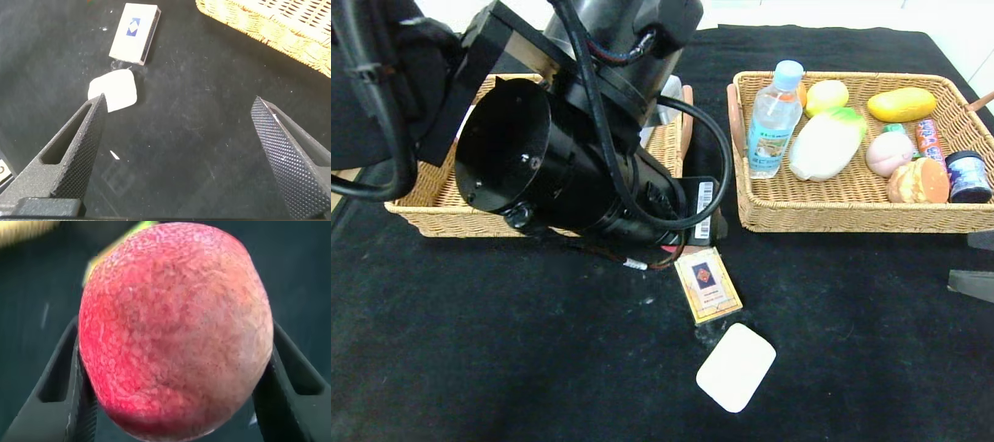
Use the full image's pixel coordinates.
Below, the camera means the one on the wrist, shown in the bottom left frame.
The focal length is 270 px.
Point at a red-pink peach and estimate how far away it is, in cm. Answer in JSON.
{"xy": [176, 335], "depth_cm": 6.4}
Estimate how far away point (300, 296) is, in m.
0.30
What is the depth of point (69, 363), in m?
0.09
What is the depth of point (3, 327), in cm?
20.7
